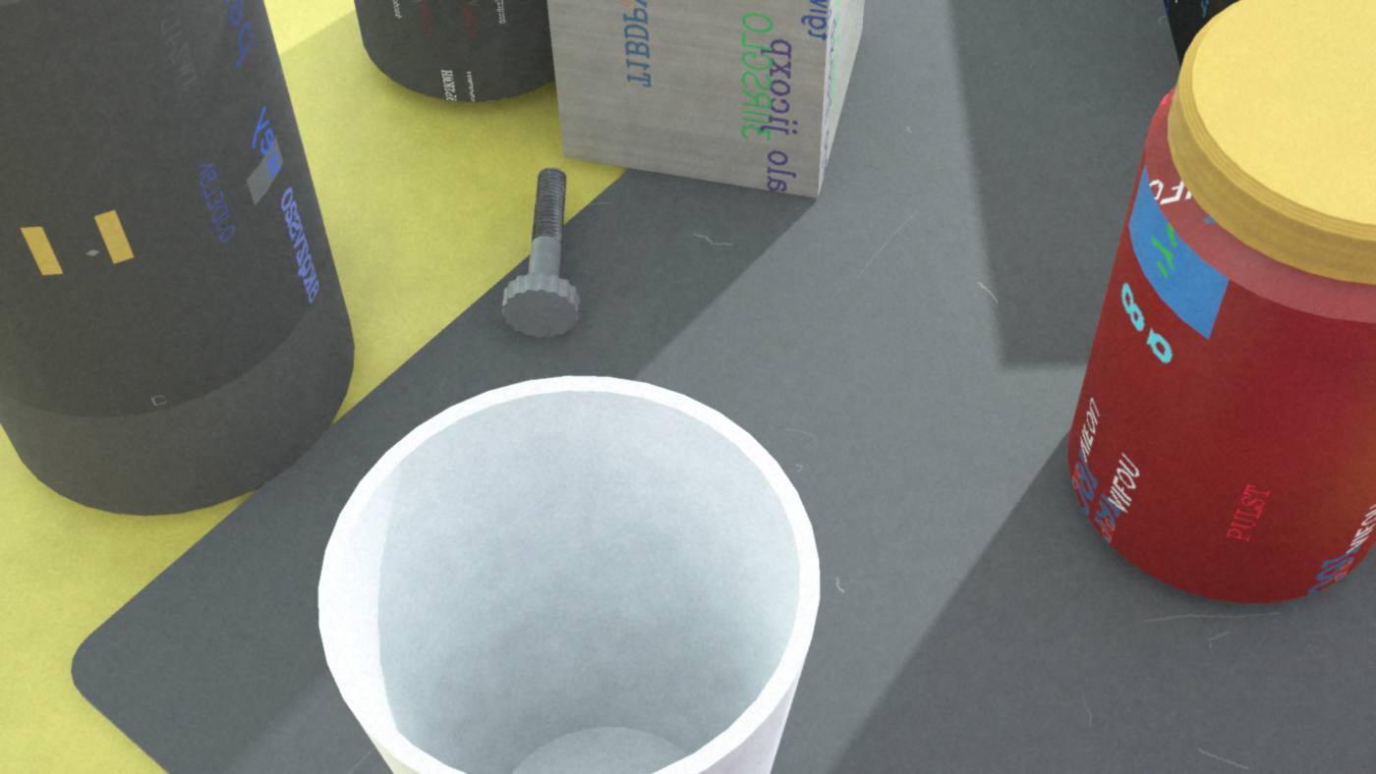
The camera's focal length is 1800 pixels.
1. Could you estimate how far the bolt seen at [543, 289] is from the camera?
0.442 meters.
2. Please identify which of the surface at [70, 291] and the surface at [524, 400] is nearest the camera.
The surface at [524, 400].
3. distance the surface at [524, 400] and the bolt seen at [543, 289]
0.135 meters.
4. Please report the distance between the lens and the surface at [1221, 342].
0.340 meters.
